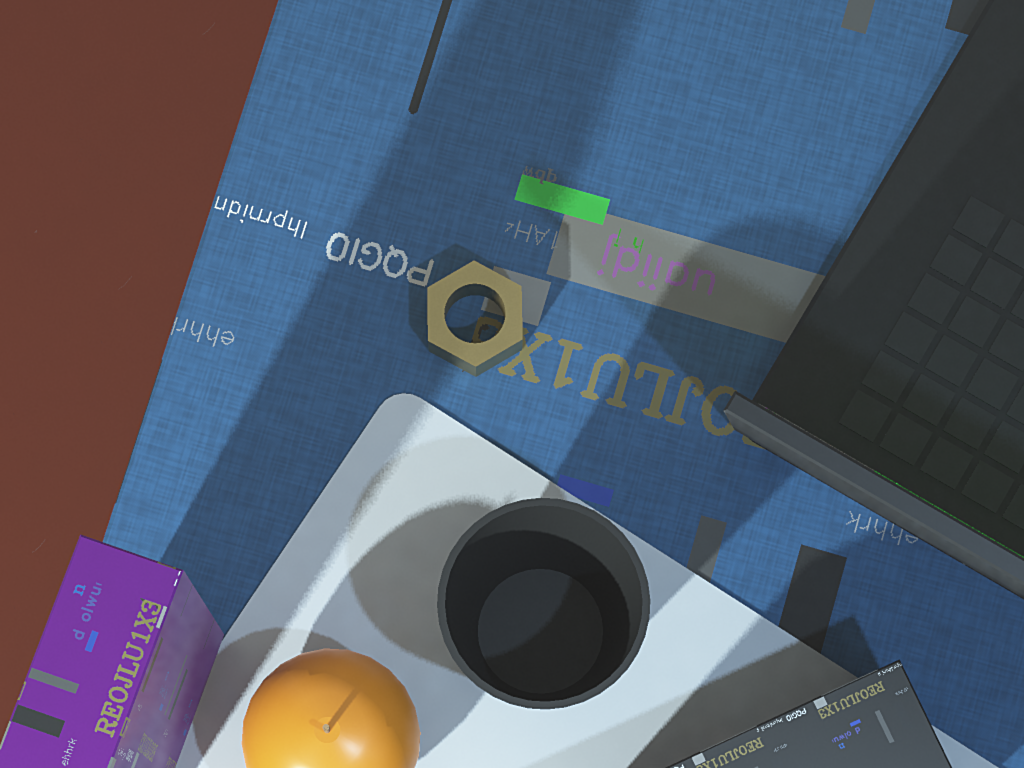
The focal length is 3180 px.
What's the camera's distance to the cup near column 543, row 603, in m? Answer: The camera depth at the cup near column 543, row 603 is 1.28 m.
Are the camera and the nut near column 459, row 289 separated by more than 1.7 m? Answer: no
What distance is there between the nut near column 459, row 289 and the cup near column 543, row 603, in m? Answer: The straight-line distance between the nut near column 459, row 289 and the cup near column 543, row 603 is 0.13 m.
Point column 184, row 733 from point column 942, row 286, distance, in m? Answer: The real-world distance between point column 184, row 733 and point column 942, row 286 is approximately 0.36 m.
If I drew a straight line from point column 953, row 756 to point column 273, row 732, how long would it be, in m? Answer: As the crow flies, point column 953, row 756 to point column 273, row 732 is 0.28 m.
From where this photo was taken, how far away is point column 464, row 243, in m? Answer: Point column 464, row 243 lies at roughly 1.32 m from the camera.
